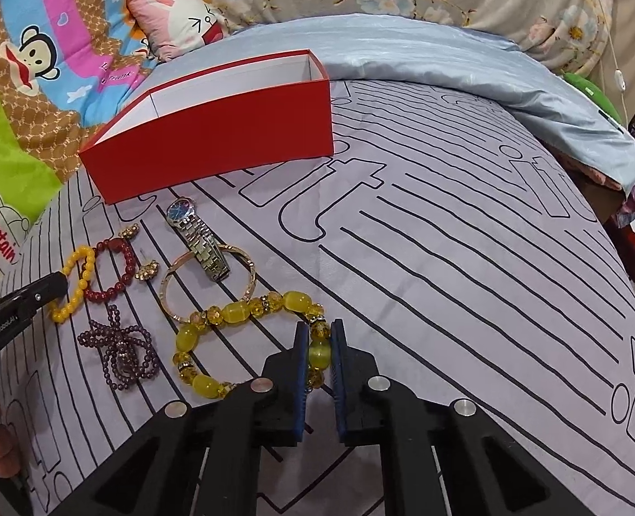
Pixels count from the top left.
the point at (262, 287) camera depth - 0.149 m
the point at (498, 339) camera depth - 0.113 m
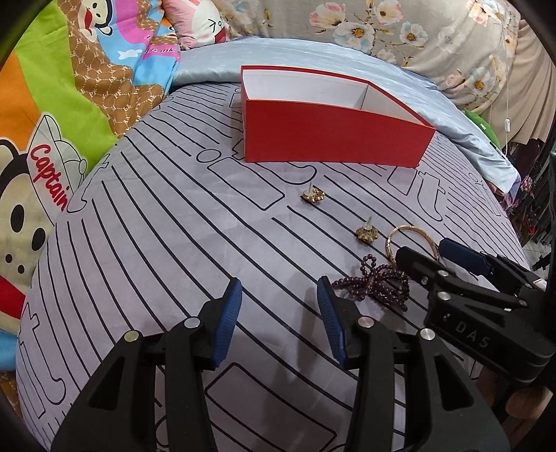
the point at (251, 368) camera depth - 0.100 m
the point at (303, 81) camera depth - 0.292 m
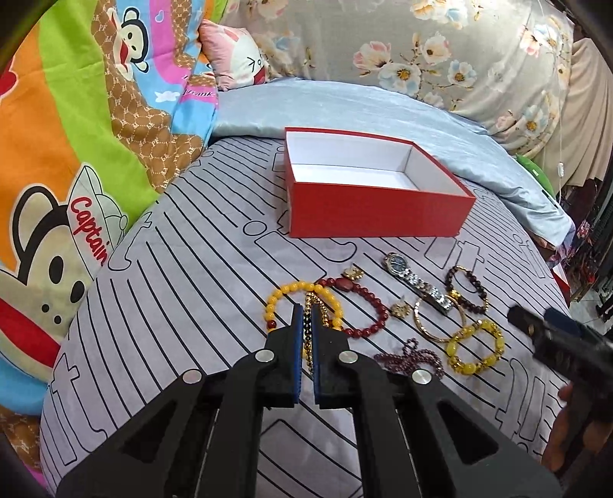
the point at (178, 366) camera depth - 0.141 m
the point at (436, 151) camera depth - 0.435 m
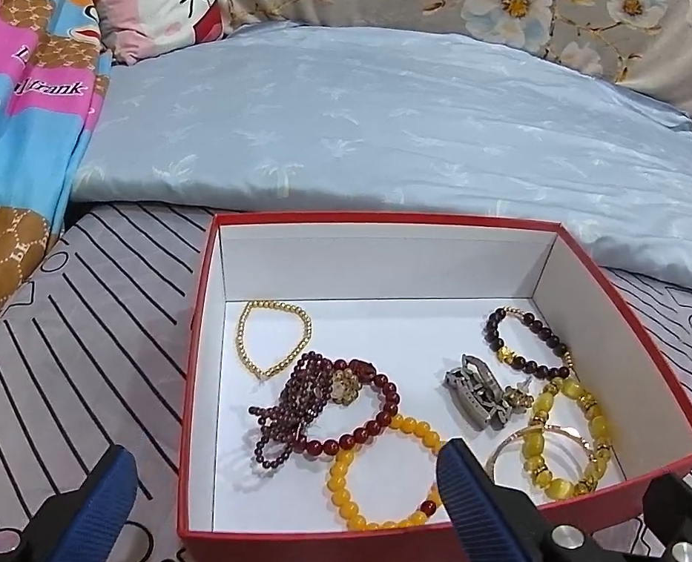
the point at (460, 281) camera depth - 0.304 m
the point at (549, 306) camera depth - 0.304 m
